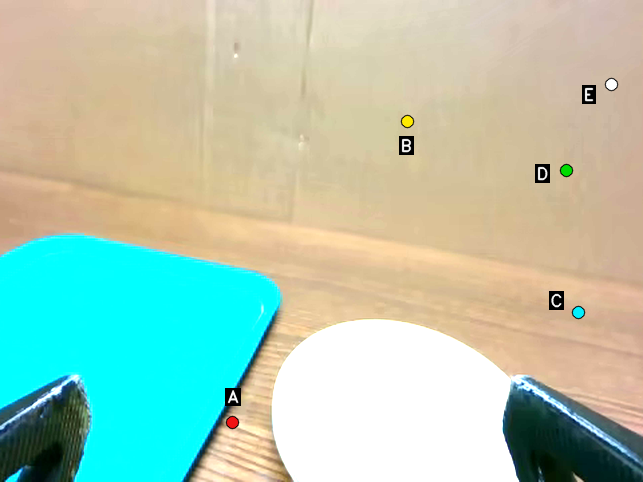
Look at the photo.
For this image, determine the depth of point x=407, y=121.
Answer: 57.1 cm
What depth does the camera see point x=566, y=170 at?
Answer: 55.9 cm
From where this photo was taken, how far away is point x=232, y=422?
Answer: 31.1 cm
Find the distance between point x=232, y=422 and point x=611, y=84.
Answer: 54.3 cm
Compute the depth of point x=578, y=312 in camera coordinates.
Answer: 51.1 cm
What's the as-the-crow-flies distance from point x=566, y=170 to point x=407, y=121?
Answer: 20.5 cm
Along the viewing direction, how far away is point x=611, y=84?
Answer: 51.4 cm
